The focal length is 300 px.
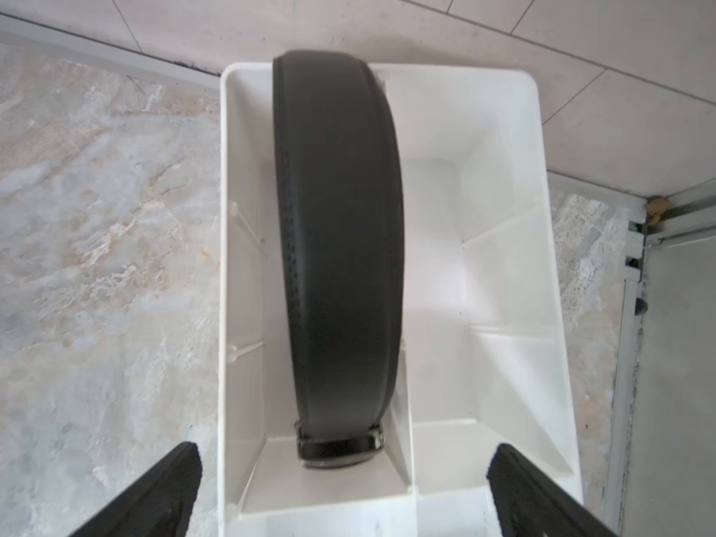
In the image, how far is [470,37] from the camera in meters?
0.17

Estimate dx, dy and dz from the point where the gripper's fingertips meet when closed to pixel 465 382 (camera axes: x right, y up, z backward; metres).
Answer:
(0.080, -0.022, -0.124)

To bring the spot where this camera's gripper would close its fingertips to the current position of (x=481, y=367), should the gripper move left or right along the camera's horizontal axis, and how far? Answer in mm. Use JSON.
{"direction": "right", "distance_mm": 89}

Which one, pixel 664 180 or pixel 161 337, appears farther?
pixel 664 180

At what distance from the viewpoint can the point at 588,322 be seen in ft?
0.81

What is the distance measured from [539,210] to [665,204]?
0.602 feet

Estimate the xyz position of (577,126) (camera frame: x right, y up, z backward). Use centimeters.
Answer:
(14.7, 8.9, -21.5)

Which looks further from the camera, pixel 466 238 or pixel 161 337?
pixel 466 238

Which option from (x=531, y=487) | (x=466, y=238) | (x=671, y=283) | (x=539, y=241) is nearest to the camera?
(x=531, y=487)

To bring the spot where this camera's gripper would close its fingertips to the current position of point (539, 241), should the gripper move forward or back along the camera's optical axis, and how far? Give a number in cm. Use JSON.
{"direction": "forward", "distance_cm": 7.5}

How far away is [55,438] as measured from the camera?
0.18 metres

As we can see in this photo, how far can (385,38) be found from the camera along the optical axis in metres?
0.18

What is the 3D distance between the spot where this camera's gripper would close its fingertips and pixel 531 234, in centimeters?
14.6

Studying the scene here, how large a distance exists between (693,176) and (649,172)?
0.03m

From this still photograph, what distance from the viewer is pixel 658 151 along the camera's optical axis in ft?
0.72

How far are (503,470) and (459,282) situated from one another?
153 millimetres

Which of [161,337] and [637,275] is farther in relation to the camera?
[637,275]

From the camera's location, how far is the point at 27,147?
8.00 inches

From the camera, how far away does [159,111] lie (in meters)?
0.22

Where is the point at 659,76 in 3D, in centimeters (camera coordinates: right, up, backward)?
(16.1, 9.6, -17.4)

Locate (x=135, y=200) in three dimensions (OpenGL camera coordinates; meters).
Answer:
(-0.158, 0.045, -0.207)

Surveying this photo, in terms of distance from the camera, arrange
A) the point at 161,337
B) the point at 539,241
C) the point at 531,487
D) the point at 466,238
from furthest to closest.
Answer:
the point at 466,238
the point at 161,337
the point at 539,241
the point at 531,487

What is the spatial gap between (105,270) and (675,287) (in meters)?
0.44

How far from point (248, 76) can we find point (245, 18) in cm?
6.7

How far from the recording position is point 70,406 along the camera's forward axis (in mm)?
181

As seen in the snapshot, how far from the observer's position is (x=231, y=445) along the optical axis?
126 millimetres

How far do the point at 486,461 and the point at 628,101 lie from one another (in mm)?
213
